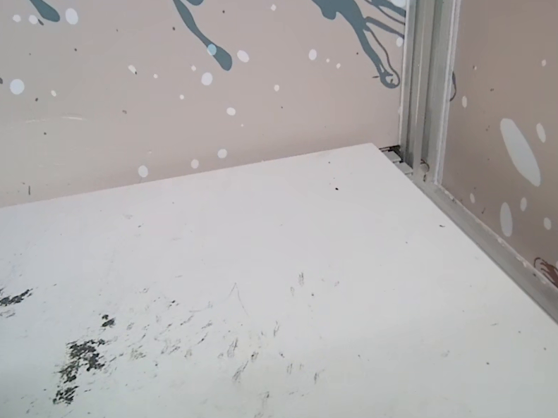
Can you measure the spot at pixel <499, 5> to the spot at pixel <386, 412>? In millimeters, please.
Around 322 millimeters.
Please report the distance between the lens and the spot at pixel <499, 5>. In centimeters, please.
I'd say 39.1 centimeters.
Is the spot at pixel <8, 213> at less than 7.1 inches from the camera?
No.
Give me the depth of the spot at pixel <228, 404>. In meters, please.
Its depth is about 0.251 meters.
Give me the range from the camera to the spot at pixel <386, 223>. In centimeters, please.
The camera is 38.8 centimeters from the spot at pixel <386, 223>.
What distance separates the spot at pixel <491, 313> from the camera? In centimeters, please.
The depth is 29.0 centimeters.
